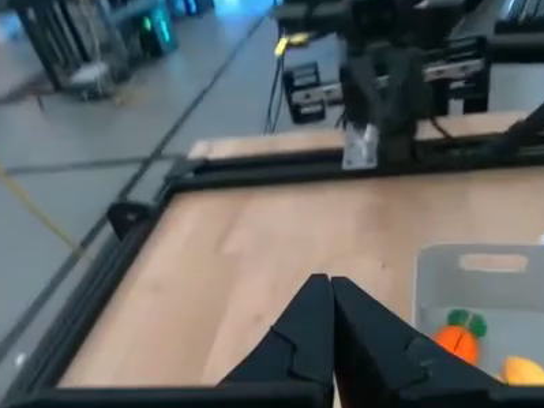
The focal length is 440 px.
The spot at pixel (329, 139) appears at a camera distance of 0.736 meters.
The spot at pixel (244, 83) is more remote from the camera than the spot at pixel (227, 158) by 2.620 meters.
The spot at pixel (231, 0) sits 5.498 meters from the camera.
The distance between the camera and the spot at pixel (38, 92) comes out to 4.299 meters.
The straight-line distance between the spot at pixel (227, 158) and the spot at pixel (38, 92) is 4.243 meters.
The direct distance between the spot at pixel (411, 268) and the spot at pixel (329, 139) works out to 0.315 meters.
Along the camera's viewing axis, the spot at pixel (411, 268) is 0.483 meters out.
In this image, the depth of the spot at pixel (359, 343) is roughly 0.074 meters.
